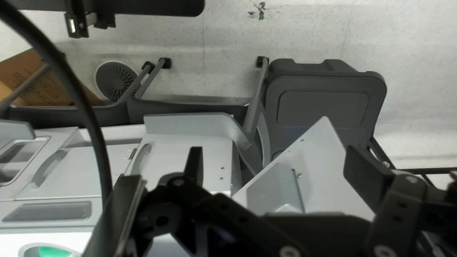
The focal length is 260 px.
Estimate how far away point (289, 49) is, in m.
1.190
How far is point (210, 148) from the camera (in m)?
0.646
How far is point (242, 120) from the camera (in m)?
0.808
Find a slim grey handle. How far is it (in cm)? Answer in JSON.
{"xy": [58, 156], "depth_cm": 68.2}
